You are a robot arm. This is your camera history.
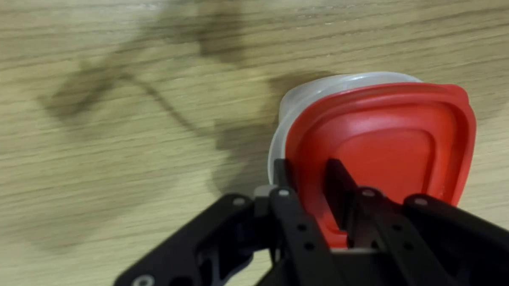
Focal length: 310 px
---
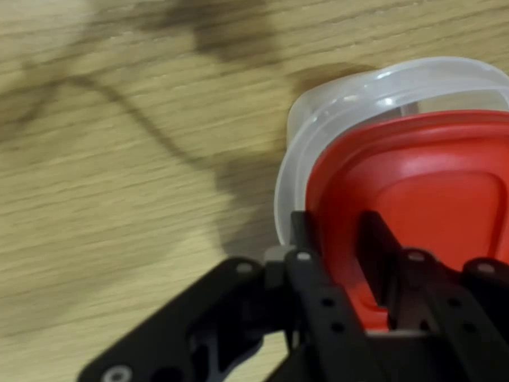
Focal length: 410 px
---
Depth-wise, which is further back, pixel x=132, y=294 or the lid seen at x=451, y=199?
pixel x=132, y=294
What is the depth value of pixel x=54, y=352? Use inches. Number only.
12.4
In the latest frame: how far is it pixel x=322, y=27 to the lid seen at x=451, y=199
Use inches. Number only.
4.1
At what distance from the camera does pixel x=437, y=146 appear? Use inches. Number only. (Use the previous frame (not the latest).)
7.0
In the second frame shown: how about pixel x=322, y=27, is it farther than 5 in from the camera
Yep.
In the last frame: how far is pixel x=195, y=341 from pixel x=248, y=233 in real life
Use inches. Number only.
7.2
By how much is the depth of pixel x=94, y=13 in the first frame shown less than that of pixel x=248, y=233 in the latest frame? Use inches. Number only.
2.9
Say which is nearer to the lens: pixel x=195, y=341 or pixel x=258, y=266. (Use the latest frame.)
pixel x=195, y=341
